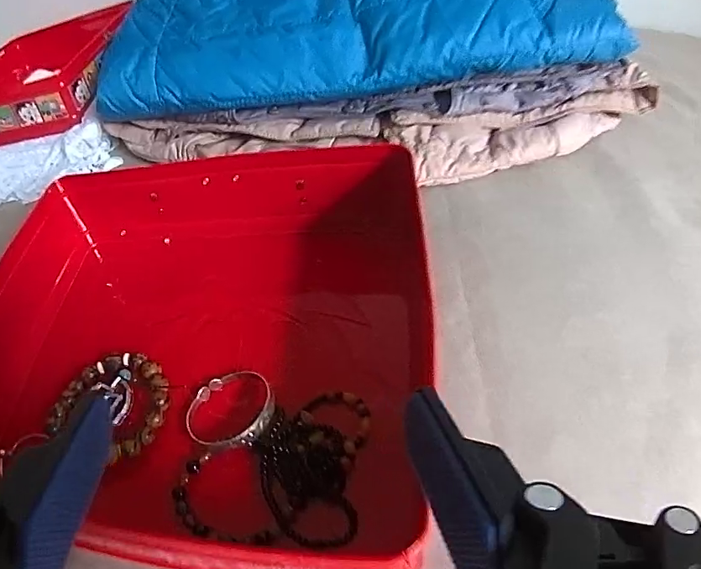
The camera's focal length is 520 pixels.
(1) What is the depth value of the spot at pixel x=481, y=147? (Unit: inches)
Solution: 14.5
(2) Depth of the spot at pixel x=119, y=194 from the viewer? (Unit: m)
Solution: 0.328
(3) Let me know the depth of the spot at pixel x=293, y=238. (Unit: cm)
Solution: 34.7
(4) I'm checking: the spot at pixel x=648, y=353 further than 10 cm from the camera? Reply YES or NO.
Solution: YES.
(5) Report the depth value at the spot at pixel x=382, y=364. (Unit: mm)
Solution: 276
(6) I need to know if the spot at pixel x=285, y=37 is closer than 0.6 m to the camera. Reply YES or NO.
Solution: YES.
